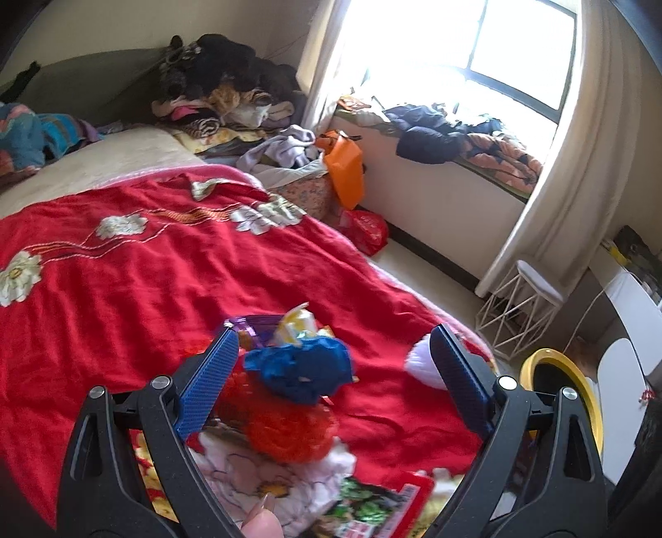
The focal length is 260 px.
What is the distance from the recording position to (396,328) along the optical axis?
0.32 metres

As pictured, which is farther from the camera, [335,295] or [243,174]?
[243,174]

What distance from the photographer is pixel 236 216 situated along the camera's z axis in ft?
1.40

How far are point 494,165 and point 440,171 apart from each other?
1.093 ft

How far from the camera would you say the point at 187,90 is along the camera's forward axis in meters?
1.03

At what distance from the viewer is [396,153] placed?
145.3 centimetres

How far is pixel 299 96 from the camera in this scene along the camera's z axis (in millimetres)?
1507

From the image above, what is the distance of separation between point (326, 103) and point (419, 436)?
185.2 centimetres

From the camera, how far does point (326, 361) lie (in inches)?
6.40

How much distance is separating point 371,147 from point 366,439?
64.90 inches

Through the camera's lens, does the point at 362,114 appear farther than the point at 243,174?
Yes

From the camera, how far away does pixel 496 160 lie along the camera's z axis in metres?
1.08

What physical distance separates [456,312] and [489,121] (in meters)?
1.13

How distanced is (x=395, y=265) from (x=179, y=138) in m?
1.46

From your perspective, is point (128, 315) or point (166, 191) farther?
point (166, 191)

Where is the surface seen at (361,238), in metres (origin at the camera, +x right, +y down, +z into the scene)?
(0.178, -0.144, 1.469)

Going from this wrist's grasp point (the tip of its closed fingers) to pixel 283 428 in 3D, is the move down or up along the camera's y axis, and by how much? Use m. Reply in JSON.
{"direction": "down", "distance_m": 0.078}

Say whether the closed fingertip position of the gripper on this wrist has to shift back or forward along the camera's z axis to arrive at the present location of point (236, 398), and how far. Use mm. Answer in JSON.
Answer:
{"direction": "forward", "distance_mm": 29}

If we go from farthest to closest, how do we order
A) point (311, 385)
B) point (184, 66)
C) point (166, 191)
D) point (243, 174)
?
point (184, 66)
point (243, 174)
point (166, 191)
point (311, 385)

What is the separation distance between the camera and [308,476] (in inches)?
5.99

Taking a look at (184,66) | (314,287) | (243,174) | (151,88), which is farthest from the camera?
(151,88)

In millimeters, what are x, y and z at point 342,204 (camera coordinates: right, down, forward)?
(72, -359, 1533)

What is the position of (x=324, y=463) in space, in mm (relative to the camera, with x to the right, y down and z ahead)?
(-5, 167, 165)

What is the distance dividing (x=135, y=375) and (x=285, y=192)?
4.145ft

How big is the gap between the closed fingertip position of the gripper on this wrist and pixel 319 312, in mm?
179

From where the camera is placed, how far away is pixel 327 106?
5.088ft

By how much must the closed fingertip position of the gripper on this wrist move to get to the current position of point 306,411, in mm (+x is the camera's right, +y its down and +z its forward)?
(-18, 74, 33)
